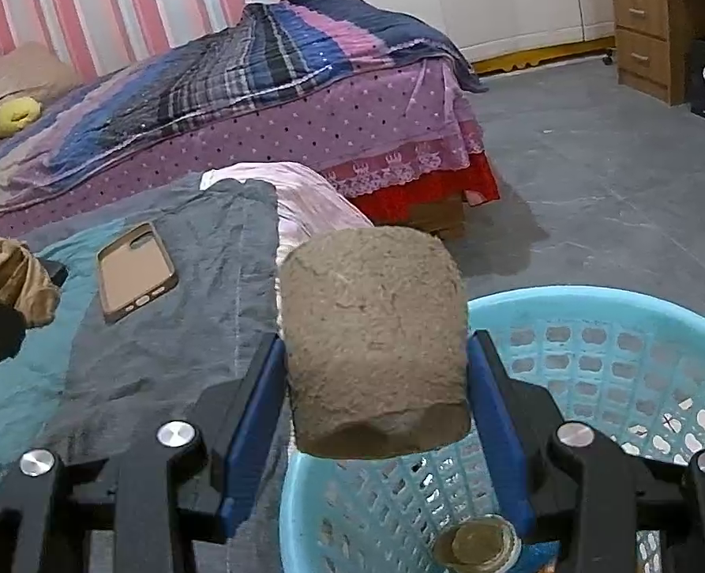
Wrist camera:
lens-to-spot at (44, 89) distance = 2163 millimetres
the spot at (139, 86) camera distance = 1379 millimetres
the spot at (654, 422) z distance from camera = 263 millimetres
the spot at (448, 172) distance from viewpoint = 1044 millimetres
nearer to lens (the spot at (648, 73) / the spot at (459, 81)) = The spot at (459, 81)
the spot at (418, 81) depth (from camera) = 916 millimetres
